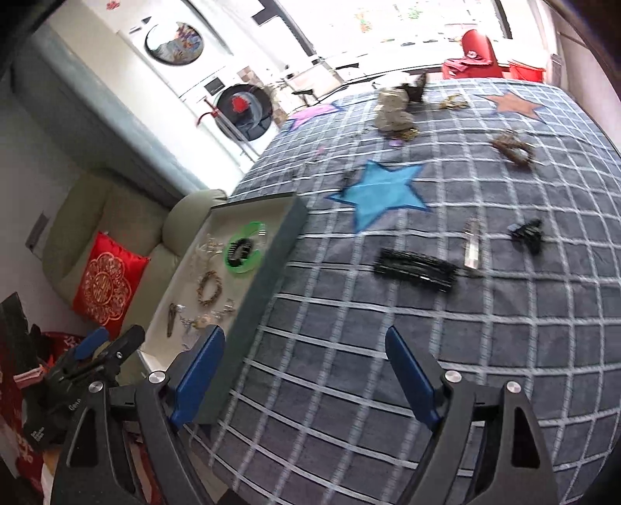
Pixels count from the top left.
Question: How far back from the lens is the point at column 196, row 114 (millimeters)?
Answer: 1035 millimeters

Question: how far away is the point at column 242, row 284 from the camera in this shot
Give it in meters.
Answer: 0.299 meters

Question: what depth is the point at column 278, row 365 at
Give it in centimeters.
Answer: 21.5 centimeters

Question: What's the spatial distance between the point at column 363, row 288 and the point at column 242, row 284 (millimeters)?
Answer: 158 millimeters

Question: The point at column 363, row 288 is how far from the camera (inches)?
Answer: 8.4 inches

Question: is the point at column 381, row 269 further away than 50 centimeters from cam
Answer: no

